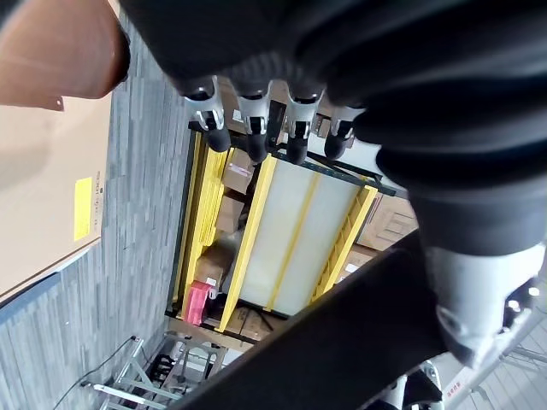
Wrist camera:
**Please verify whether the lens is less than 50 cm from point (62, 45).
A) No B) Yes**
B

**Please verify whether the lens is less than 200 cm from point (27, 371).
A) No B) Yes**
B

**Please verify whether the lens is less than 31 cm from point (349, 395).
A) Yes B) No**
A

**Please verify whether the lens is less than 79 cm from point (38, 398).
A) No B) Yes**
A

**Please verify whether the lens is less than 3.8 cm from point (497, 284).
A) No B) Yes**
A

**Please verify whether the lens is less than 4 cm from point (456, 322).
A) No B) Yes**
A

